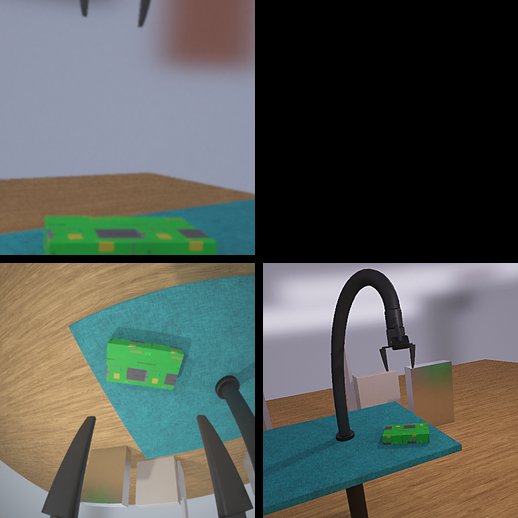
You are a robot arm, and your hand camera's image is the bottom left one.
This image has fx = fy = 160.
How far do the arm's fingertips sit from the box? Give it in metres.
Answer:
0.308 metres
